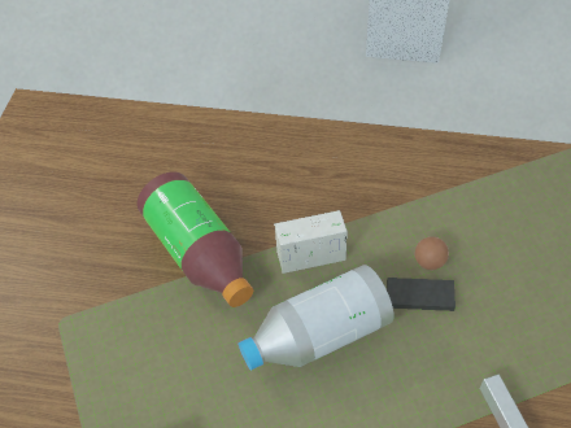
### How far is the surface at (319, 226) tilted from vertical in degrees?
90

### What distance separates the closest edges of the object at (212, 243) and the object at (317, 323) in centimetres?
3.3

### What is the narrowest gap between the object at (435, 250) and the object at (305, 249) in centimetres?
7.5

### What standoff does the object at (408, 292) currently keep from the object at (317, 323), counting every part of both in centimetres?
1.3

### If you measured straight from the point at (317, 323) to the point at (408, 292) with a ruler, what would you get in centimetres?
13.1

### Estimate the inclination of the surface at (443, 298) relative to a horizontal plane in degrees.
1

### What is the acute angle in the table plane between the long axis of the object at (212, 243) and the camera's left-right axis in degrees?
56

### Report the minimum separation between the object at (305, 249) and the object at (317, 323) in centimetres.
3.8

